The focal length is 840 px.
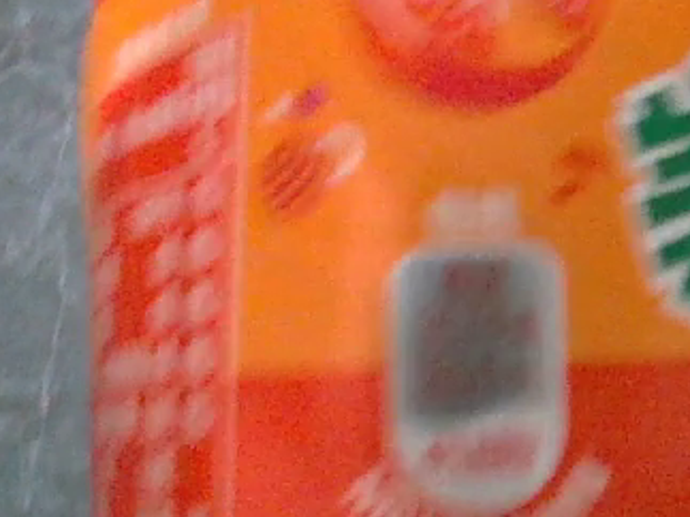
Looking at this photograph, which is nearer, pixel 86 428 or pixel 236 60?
pixel 236 60

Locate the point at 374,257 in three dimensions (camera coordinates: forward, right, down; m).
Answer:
(0.060, 0.002, 0.000)

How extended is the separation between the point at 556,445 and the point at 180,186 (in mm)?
35

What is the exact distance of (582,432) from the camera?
0.059 m

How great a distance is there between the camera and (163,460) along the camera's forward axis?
0.219ft

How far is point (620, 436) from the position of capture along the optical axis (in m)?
0.060

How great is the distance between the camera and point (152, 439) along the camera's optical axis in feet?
0.222

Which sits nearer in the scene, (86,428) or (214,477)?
(214,477)

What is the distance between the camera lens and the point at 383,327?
0.060 m

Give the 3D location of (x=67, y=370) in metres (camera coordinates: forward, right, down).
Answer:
(0.105, -0.034, 0.014)

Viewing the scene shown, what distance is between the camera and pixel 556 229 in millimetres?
60

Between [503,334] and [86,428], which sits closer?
[503,334]

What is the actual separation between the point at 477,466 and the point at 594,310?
1.4 centimetres

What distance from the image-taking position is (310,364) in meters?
0.061

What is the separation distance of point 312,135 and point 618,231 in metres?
0.023

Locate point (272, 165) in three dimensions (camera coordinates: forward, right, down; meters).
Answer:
(0.063, -0.005, -0.007)

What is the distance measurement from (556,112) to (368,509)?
0.104ft

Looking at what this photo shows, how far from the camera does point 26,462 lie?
10.5cm

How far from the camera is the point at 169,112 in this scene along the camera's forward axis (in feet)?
0.225
